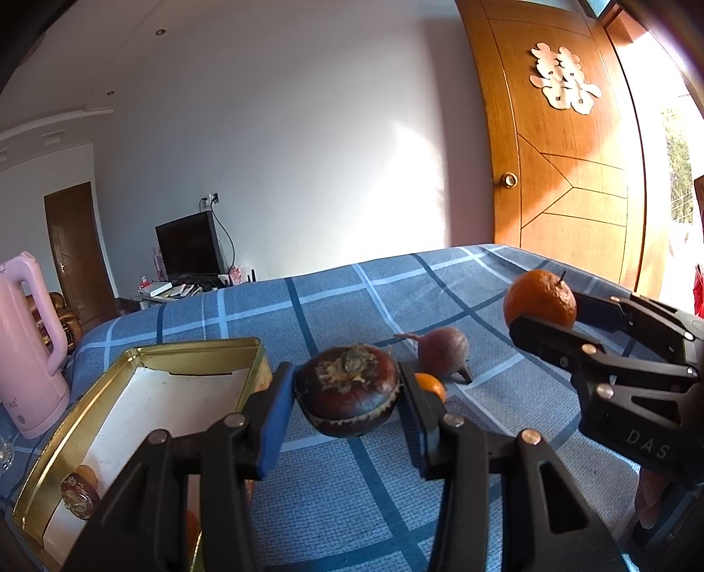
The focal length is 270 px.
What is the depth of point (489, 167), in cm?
93.7
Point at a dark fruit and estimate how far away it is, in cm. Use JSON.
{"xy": [348, 388], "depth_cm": 9.3}
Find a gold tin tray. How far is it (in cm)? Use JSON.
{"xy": [216, 364], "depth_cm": 26.9}
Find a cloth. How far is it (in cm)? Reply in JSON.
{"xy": [348, 505], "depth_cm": 13.7}
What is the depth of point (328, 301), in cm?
36.3
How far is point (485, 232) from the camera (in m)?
1.070
